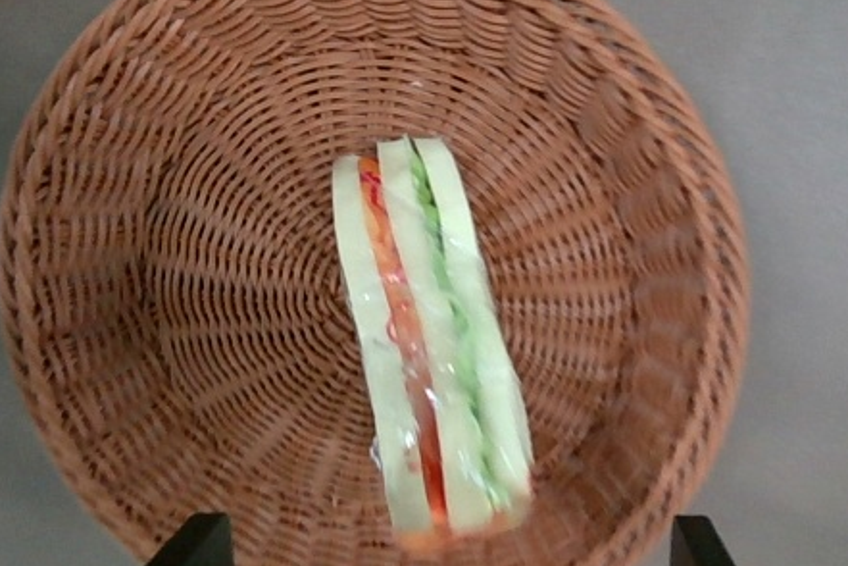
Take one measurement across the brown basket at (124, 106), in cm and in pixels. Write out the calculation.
Physical span ≈ 28.9 cm
Edge pixels: (44, 85), (707, 472)
Span in pixels = sqrt((707 - 44)^2 + (472 - 85)^2) = 768 px
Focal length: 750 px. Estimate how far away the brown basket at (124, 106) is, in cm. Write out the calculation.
Distance from the camera = focal length * physical span / span in pixels = 750 * 28.9 / 768 = 28.2 cm
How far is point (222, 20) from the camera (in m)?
0.28
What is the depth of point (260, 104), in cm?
31.1
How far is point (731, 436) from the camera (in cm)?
34.7
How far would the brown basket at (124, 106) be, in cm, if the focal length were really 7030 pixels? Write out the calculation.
Distance from the camera = focal length * physical span / span in pixels = 7030 * 28.9 / 768 = 264.5 cm
